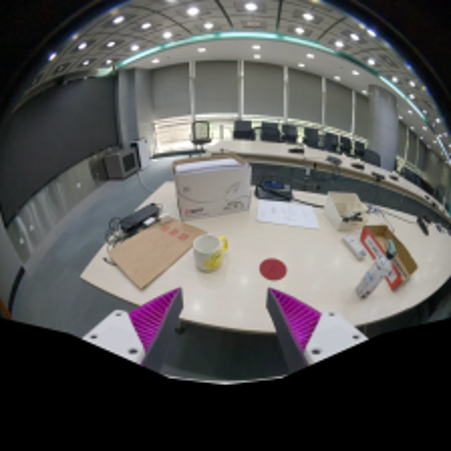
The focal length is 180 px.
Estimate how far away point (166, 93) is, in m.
3.935
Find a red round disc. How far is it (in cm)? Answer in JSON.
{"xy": [270, 268], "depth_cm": 54.6}
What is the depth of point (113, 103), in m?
2.787
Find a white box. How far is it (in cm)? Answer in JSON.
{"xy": [339, 206], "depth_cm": 74.0}
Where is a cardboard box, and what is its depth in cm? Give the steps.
Pixel: (212, 192)
Endpoints: (178, 190), (248, 181)
Size in the image = √((248 − 178)² + (190 − 181)²) = 71 px
Real size ≈ 29.4 cm
Depth = focal length × real size / size in the image = 180 × 29.4 / 71 = 74.5 cm
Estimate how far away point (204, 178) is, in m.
0.668
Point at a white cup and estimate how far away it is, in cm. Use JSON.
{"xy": [214, 256], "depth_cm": 50.6}
